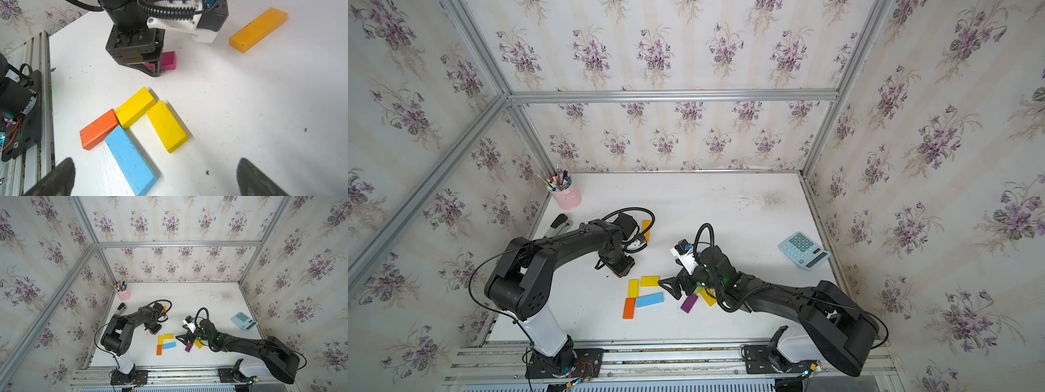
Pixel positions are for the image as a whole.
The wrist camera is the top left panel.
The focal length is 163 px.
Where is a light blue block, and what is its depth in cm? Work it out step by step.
Position in the image: (129, 161)
Opposite edges: (109, 134), (149, 189)
Size in pixels = √((149 − 109)² + (189 − 134)²) = 68 px
Physical size ≈ 8.6 cm
Distance = focal length × physical size ÷ size in pixels = 163 × 8.6 ÷ 68 = 20.6 cm
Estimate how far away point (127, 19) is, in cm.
19.9
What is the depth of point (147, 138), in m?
0.228
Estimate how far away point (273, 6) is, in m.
0.290
